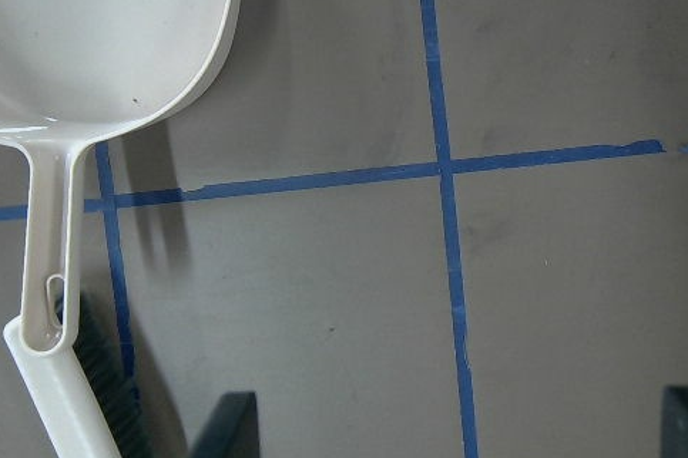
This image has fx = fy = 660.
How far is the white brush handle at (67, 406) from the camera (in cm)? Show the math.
Actual size ≈ 3.5 cm
Edges: (42, 418), (92, 395)
Apparent size = √((92 − 42)² + (418 − 395)²) = 55 px
Depth = focal length × actual size ÷ apparent size = 660 × 3.5 ÷ 55 = 42.0 cm
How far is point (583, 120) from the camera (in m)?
0.461
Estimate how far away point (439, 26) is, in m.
0.459
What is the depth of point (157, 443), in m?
0.487
